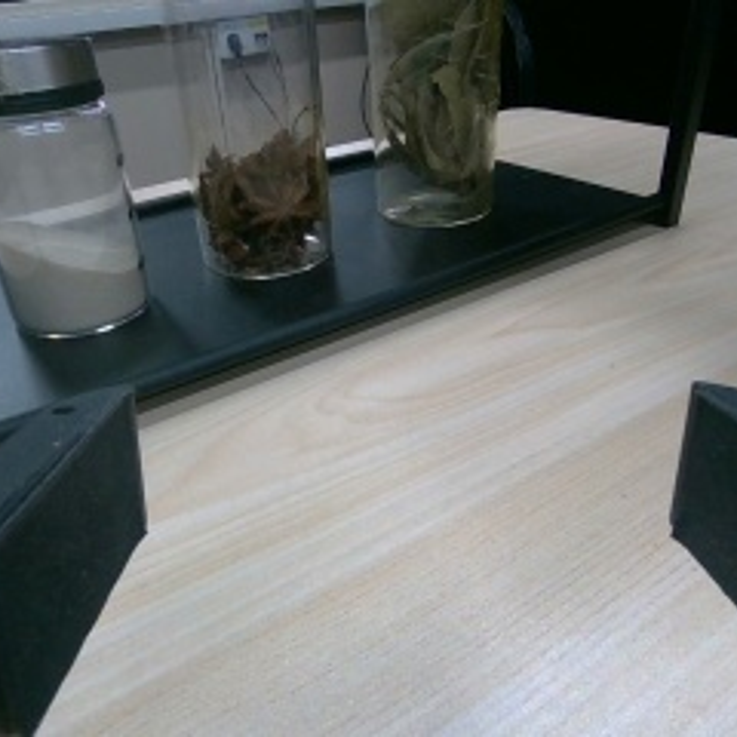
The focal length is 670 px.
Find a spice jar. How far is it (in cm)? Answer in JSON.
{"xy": [19, 84], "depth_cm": 22.3}
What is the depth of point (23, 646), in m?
0.068
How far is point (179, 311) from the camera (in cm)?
29.0
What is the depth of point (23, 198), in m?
0.240
